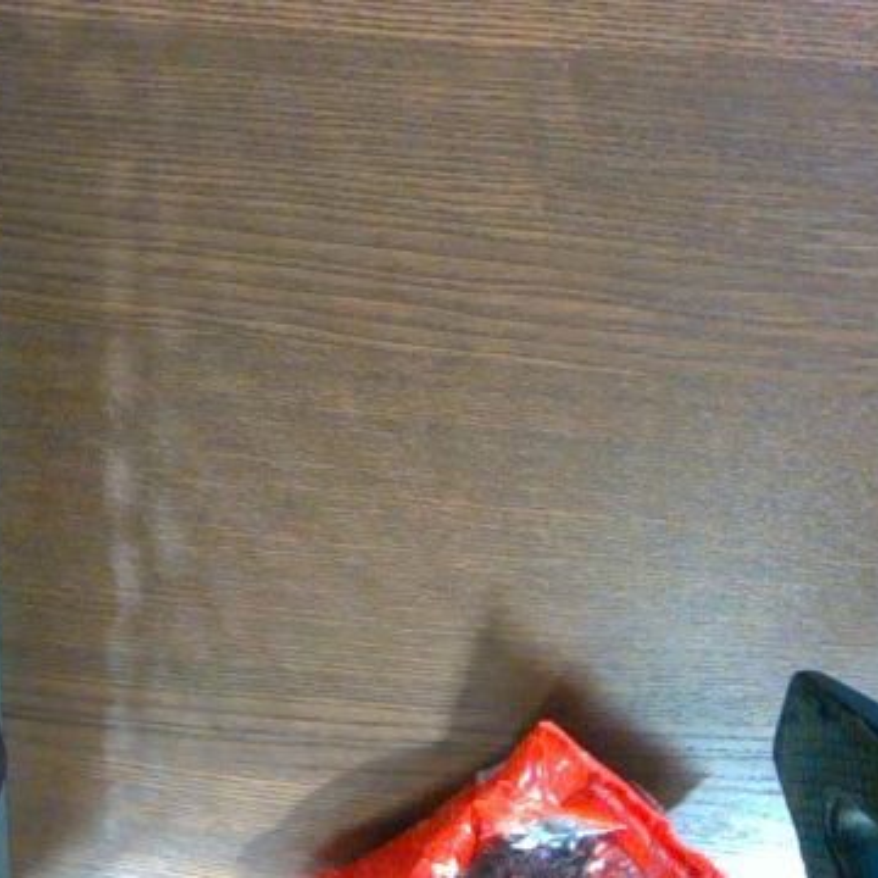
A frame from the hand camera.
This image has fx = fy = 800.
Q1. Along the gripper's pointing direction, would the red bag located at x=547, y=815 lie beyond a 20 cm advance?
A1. no

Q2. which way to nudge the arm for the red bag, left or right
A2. right

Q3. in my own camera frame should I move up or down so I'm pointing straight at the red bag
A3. down

